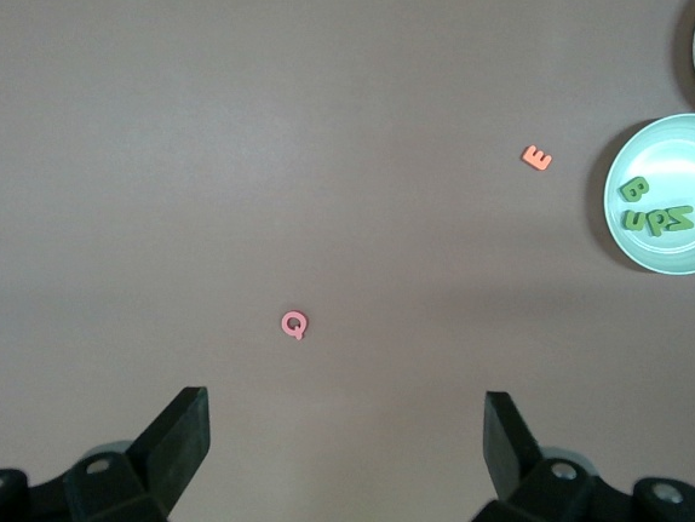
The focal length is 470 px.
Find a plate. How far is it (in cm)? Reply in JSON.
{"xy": [694, 161], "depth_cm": 58.9}
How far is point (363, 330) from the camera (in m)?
0.626
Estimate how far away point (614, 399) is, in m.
0.635
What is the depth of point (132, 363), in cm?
63.4
